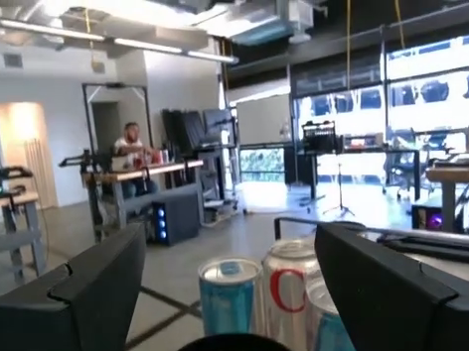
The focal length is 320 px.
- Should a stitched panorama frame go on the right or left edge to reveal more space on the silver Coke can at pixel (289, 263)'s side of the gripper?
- right
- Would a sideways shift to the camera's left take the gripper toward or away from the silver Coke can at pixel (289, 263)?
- away from
